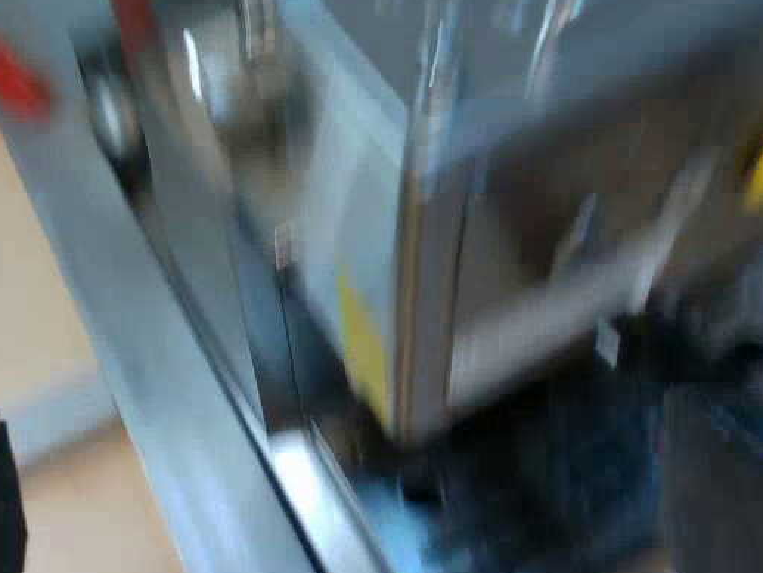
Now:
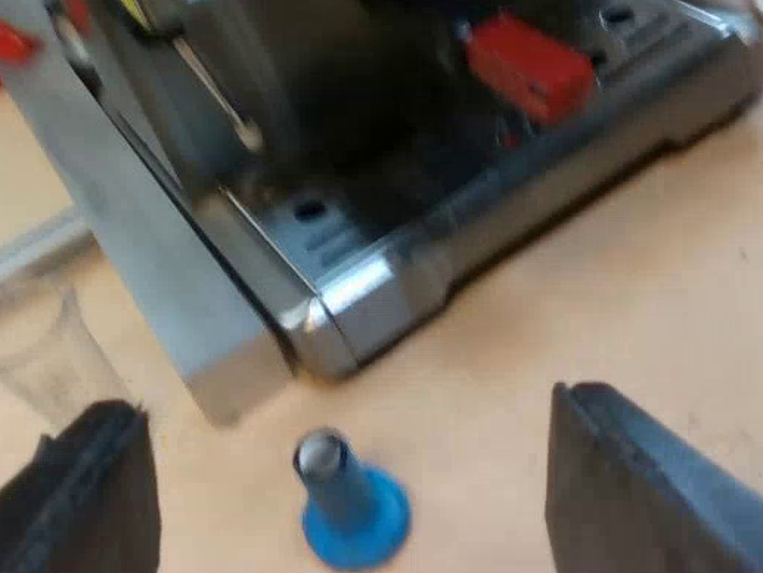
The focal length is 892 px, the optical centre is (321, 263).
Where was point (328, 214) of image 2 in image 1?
[447, 510]
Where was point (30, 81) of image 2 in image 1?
[43, 153]
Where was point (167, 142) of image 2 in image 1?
[263, 374]
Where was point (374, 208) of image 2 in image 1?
[505, 517]
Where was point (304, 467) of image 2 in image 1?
out of view
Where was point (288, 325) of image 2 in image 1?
out of view
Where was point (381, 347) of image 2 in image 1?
out of view
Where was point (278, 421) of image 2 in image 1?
out of view
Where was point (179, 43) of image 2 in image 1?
hidden
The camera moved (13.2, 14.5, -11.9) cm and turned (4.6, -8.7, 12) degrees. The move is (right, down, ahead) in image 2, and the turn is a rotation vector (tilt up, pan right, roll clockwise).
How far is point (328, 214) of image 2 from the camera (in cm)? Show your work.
Same point in image 1: (447, 510)
Lens distortion: small
Without the rotation = (447, 510) rotated by (-4.6, 8.7, -12) degrees = (654, 551)
Parallax in y = 551 - 214 = 337 px
Pixels from centre = 551 - 263 = 288 px
Depth = (focal length * move down - pixels from centre * move ahead) / parallax = (892 * 14.5 - 288 * (-11.9)) / 337 = (12934 - (-3427.2)) / 337 = 16361.2 / 337 = 48.5 cm
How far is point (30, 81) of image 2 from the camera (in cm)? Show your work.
Same point in image 1: (43, 153)
Lens distortion: small
Without the rotation = (43, 153) rotated by (-4.6, 8.7, -12) degrees = (177, 271)
Parallax in y = 271 - 81 = 190 px
Pixels from centre = 271 - 263 = 8 px
Depth = (focal length * move down - pixels from centre * move ahead) / parallax = (892 * 14.5 - 8 * (-11.9)) / 190 = (12934 - (-95.2)) / 190 = 13029.2 / 190 = 68.6 cm
